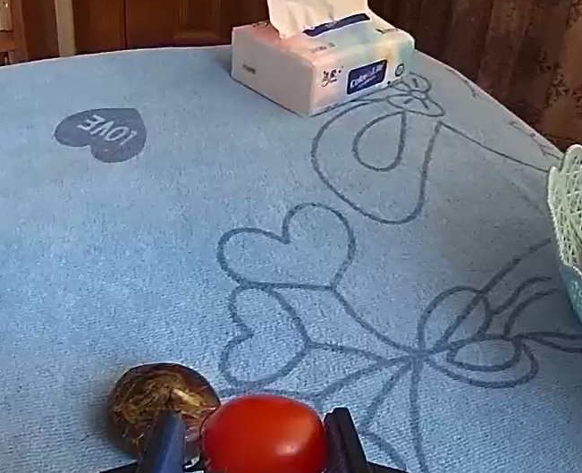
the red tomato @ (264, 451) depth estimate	10.6 cm
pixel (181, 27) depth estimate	127.0 cm
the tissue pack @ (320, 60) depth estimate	38.0 cm
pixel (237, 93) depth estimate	42.1 cm
